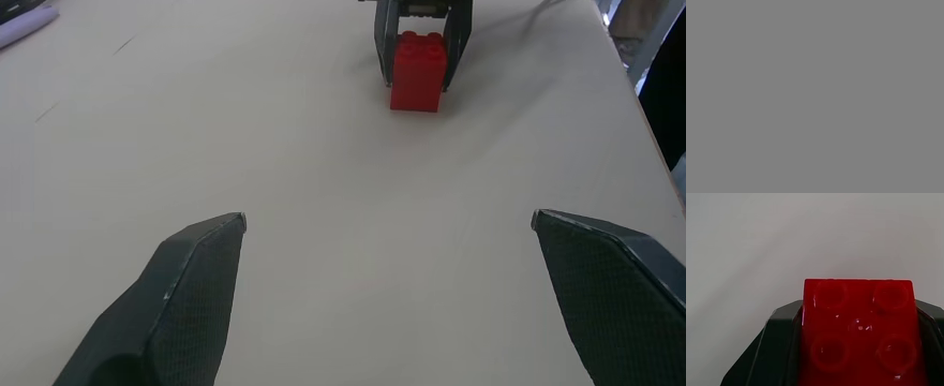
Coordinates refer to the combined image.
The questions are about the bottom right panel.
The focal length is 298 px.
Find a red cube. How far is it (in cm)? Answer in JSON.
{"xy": [860, 343], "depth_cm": 7.4}
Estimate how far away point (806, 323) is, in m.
0.076
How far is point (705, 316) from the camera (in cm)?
11.9
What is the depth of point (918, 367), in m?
0.072
